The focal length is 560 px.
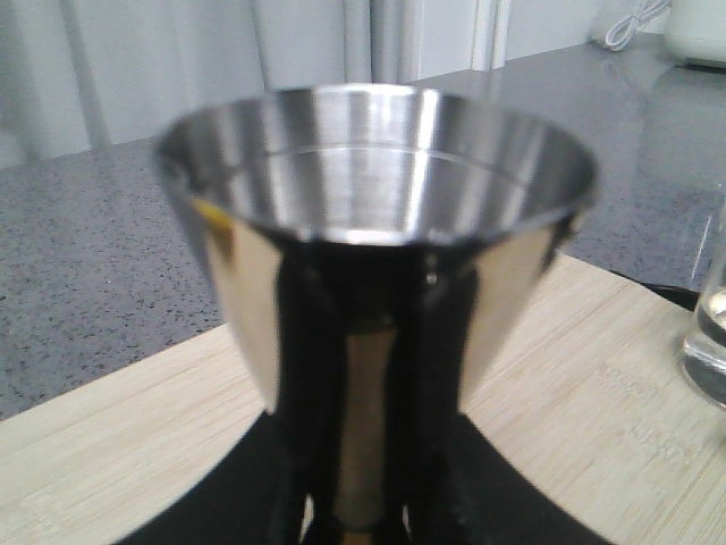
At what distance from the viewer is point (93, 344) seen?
0.245m

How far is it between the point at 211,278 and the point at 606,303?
0.725 ft

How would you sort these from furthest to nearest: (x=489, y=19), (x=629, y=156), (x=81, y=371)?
(x=489, y=19)
(x=629, y=156)
(x=81, y=371)

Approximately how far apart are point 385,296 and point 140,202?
36.4 cm

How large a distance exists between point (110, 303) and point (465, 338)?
0.251m

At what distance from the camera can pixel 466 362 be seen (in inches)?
2.64

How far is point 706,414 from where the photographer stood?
19.2cm

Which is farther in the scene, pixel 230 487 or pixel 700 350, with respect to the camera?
pixel 700 350

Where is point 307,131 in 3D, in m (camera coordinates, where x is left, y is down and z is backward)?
(0.011, -0.023, -0.108)

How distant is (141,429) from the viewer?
7.11 inches

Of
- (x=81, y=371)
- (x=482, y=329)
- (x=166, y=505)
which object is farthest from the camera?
(x=81, y=371)

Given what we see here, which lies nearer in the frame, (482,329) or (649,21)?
(482,329)

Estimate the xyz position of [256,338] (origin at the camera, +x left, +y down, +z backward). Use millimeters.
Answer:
(13, 10, -66)

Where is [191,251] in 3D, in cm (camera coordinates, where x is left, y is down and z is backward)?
(9.9, 0.1, -32.1)

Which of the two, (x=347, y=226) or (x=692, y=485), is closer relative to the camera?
(x=347, y=226)

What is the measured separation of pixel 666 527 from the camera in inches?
6.11

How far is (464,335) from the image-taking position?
6.2 centimetres

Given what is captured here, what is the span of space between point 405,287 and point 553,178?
55mm

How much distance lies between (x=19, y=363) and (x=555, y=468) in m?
0.211

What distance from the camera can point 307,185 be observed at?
111 millimetres

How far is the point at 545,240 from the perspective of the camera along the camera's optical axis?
2.44 inches

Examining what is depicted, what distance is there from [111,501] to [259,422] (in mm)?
101

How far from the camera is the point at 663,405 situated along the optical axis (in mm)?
196
